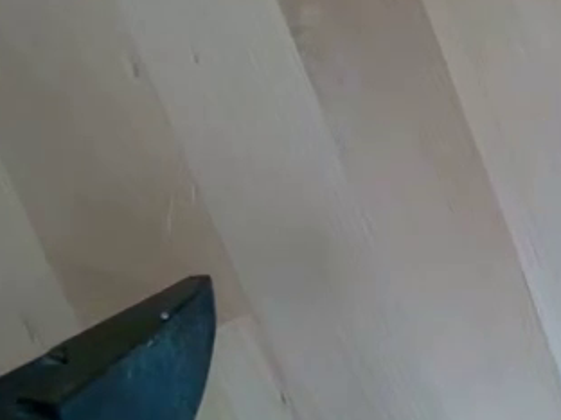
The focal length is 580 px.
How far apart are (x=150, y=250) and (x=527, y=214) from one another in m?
0.128

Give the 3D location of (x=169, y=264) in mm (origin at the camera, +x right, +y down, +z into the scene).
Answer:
(-32, 16, 181)

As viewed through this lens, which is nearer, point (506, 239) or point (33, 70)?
point (33, 70)

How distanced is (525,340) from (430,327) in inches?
1.47

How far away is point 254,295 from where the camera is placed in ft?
0.606

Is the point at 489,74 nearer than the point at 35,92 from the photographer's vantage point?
No

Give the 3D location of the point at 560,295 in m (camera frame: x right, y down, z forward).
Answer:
(0.102, 0.031, 0.200)

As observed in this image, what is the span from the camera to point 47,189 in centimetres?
17.7

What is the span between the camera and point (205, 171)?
0.600 feet

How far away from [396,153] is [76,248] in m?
0.102

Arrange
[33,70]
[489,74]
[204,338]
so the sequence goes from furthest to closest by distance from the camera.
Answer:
[489,74] > [33,70] > [204,338]

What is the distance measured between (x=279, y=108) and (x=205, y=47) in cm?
2.9

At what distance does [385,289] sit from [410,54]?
8.0cm

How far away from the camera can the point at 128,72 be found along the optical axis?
7.10 inches

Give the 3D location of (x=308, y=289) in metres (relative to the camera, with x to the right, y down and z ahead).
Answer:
(0.010, 0.025, 0.187)

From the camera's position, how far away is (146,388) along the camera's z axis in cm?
8.2

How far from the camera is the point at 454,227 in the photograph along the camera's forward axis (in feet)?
0.638

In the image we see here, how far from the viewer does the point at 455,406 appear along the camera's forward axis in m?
0.194

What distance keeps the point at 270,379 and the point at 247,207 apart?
5.5 centimetres

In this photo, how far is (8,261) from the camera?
0.175 meters

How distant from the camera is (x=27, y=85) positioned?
6.94 inches

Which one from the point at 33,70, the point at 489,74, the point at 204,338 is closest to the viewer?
the point at 204,338
